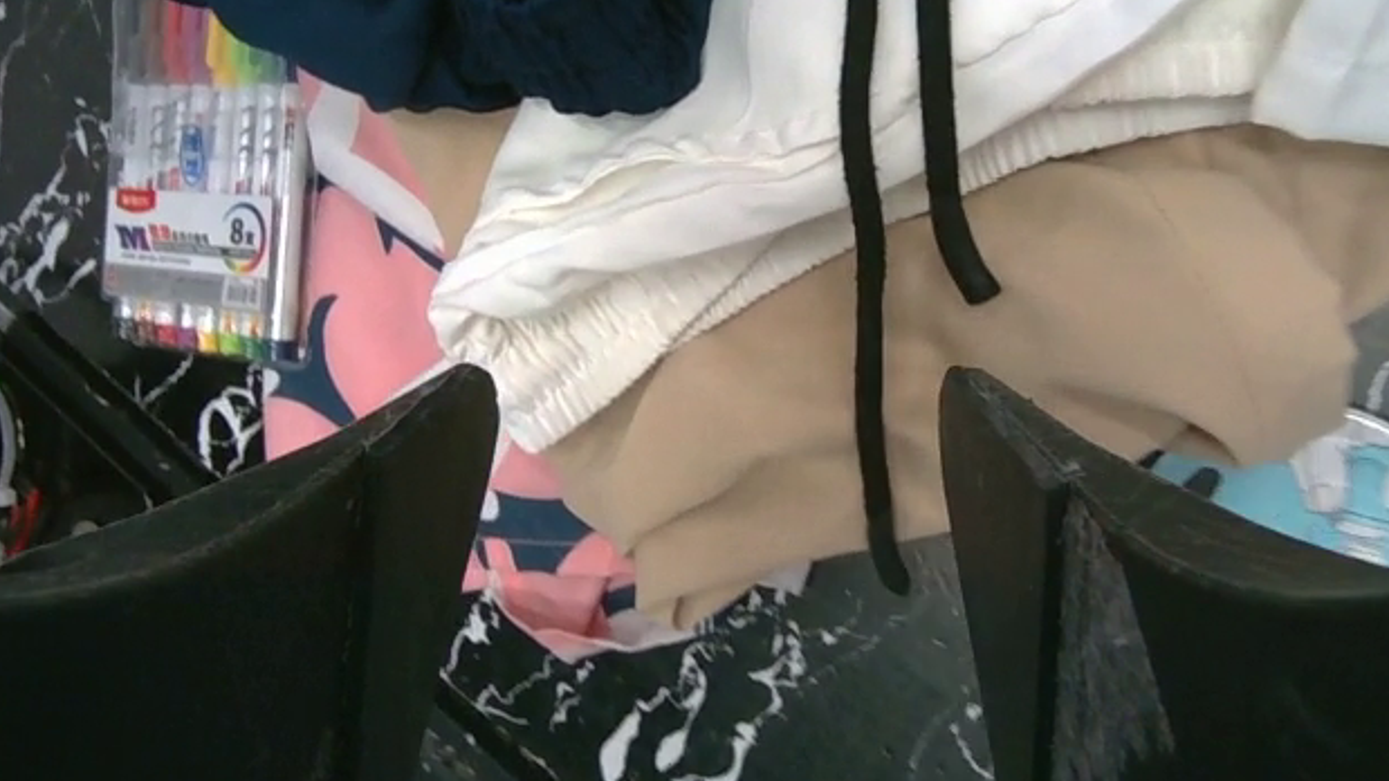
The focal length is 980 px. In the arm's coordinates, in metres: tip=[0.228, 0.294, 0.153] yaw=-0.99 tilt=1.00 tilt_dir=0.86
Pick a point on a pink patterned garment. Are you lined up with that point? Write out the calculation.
Pink patterned garment: pixel (553, 575)
Spot straight below the gripper: (864, 371)
Gap right in the image ≈ -0.110 m
Gap up in the image ≈ -0.064 m
Image right, in the arm's axes = (cos(yaw), sin(yaw)) = (cos(-0.99), sin(-0.99)) = (0.549, -0.836)
Image up, in the arm's axes = (-sin(yaw), cos(yaw)) = (0.836, 0.549)
Move = gap right × image right + gap up × image up = -0.110 × (0.549, -0.836) + (-0.064) × (0.836, 0.549) = (-0.114, 0.057) m
Goal = tip + move = (0.228, 0.294) + (-0.114, 0.057) = (0.114, 0.351) m
Length of the move = √((-0.114)² + 0.057²) = 0.127 m
Lined up (within 0.02 m)? 0.127 ≥ 0.02, so no
